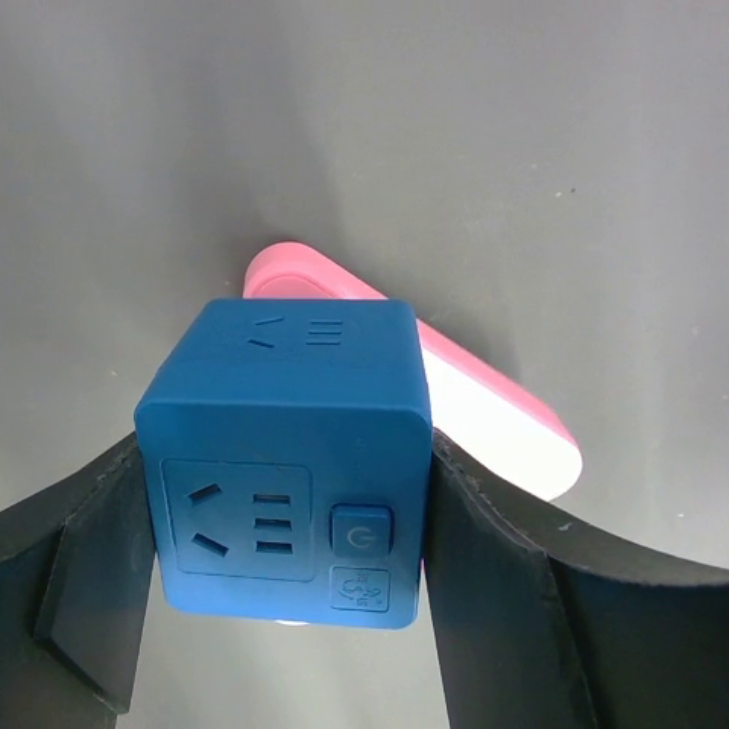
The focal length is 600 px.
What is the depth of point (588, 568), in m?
0.063
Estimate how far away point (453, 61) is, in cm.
18.9
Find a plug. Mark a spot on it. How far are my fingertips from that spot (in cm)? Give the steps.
Where the fingertips would meet: pixel (287, 442), depth ≈ 14.9 cm
Plug: pixel (284, 418), depth ≈ 11.0 cm
Forward = object depth − fingertip depth = 11.0 − 14.9 = -3.9 cm
Right of the fingertips ≈ -0.1 cm
Down from the fingertips ≈ -0.9 cm
Distance = √(forward² + right² + down²) = √((-3.9)² + (-0.1)² + (-0.9)²) = 4.0 cm
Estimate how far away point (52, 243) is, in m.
0.192
